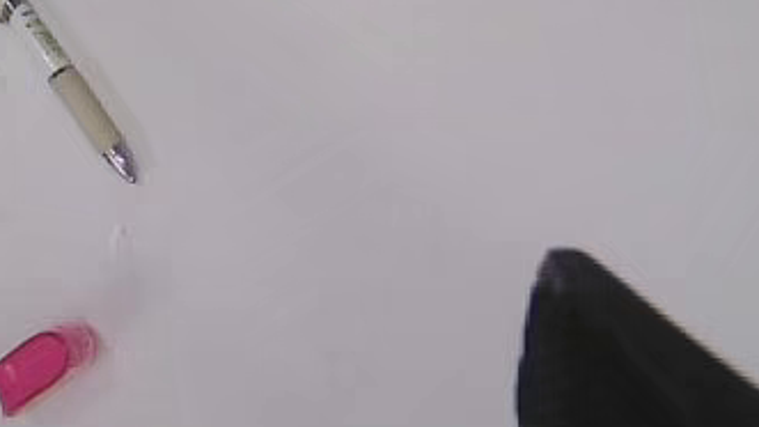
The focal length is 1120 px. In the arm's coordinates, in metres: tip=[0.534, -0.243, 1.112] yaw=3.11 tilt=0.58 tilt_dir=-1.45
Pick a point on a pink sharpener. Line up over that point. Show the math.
Pink sharpener: pixel (49, 356)
Going straight down, the gripper lands at: (308, 237)
Error right in the image ≈ -0.094 m
Error up in the image ≈ -0.041 m
Image right, in the arm's axes = (cos(yaw), sin(yaw)) = (cos(3.11), sin(3.11)) = (-1.000, 0.032)
Image up, in the arm's axes = (-sin(yaw), cos(yaw)) = (-0.032, -1.000)
Move = error right * image right + error up * image up = -0.094 * (-1.000, 0.032) + (-0.041) * (-0.032, -1.000) = (0.095, 0.038) m
New position = tip + move = (0.534, -0.243) + (0.095, 0.038) = (0.629, -0.205) m
Distance to move = sqrt(0.095^2 + 0.038^2) = 0.102 m
Lined up already (within 0.02 m)? 0.102 >= 0.02, so no
